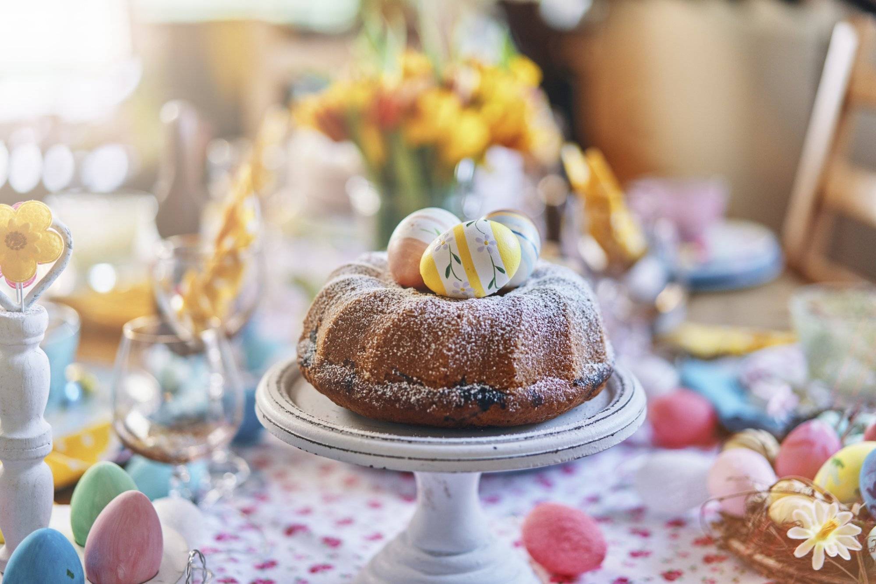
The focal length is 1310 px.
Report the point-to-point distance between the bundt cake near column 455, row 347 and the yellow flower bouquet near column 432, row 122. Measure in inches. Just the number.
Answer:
20.0
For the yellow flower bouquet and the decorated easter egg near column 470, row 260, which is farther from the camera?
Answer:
yellow flower bouquet
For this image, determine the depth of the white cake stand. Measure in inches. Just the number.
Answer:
32.7
